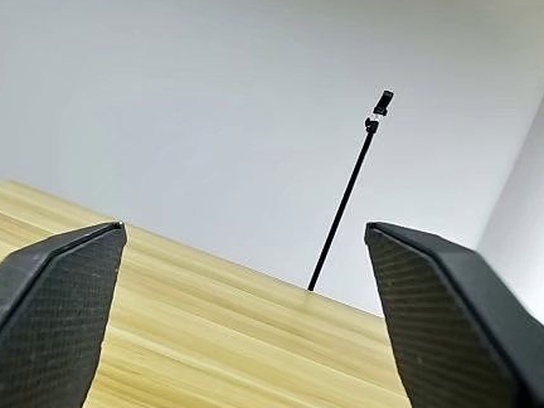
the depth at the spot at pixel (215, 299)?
Approximately 669 millimetres
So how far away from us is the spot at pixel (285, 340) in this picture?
Approximately 607 millimetres
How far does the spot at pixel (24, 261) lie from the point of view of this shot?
Approximately 66 millimetres
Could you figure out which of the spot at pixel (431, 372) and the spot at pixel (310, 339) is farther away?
The spot at pixel (310, 339)
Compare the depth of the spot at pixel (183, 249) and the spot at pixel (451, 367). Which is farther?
The spot at pixel (183, 249)
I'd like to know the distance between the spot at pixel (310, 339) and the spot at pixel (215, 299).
Approximately 176 millimetres
